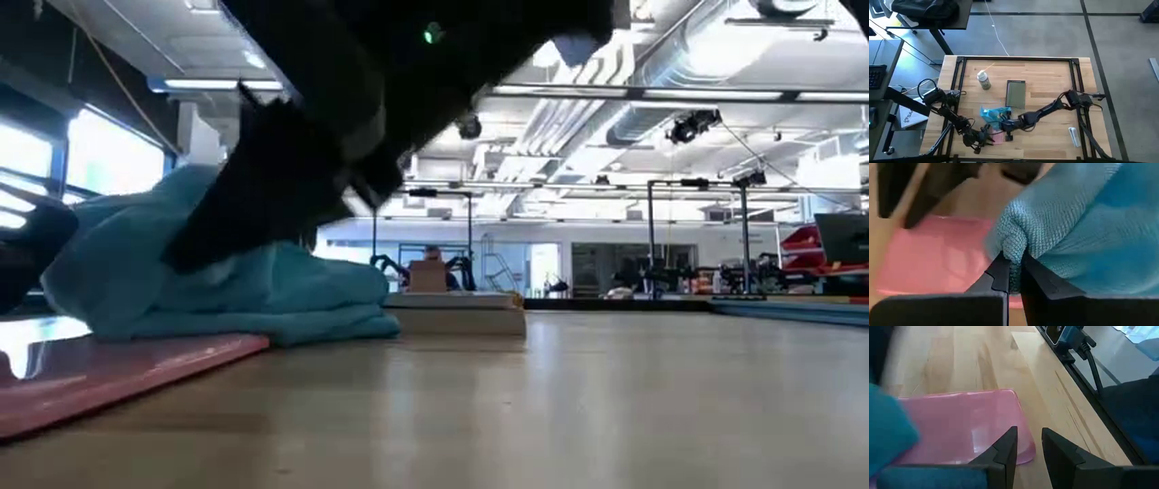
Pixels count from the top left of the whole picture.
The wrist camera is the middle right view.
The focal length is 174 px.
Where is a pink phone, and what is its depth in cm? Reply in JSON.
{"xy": [936, 261], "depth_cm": 15.1}
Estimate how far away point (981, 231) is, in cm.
16.9
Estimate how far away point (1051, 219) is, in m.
0.10
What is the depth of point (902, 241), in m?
0.16
